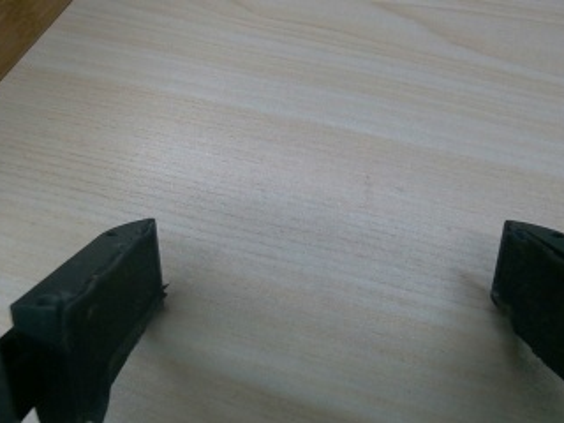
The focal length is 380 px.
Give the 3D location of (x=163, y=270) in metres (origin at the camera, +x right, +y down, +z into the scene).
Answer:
(-0.032, 0.016, 0.105)

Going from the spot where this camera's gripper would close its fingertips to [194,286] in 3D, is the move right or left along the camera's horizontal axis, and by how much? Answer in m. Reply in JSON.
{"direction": "left", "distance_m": 0.036}

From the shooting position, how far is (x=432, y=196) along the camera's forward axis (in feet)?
0.38

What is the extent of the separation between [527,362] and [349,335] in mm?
44

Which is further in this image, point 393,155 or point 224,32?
point 224,32

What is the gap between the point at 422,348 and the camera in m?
0.10

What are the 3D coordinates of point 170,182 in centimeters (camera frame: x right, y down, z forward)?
(-3.5, -0.9, 12.0)

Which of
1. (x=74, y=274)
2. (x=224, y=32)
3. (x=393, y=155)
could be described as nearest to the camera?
(x=74, y=274)

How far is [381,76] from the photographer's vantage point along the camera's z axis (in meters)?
0.14

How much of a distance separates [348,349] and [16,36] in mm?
160

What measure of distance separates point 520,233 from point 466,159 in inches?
1.91

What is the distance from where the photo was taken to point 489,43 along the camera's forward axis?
14.9 cm

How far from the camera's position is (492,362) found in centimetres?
9.3

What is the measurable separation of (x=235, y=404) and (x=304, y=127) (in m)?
0.09

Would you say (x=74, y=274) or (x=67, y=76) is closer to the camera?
(x=74, y=274)

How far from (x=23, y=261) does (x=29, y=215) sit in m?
0.01

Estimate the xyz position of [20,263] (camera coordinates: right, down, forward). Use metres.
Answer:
(-0.073, 0.015, 0.108)

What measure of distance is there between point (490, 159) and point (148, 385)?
120mm

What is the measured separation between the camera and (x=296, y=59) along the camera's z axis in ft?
0.48

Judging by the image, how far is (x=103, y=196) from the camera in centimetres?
11.9

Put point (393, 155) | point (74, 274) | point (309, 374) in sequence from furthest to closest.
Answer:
point (393, 155)
point (309, 374)
point (74, 274)

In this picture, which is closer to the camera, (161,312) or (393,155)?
(161,312)

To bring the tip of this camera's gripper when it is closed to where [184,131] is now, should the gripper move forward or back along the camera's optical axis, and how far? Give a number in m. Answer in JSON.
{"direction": "forward", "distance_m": 0.018}

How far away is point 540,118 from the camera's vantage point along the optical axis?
13.1cm

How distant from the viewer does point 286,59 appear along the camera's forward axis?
146 millimetres

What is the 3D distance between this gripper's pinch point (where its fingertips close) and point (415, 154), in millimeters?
43

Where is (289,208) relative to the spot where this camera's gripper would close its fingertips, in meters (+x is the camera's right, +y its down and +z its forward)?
(-0.010, -0.009, 0.003)
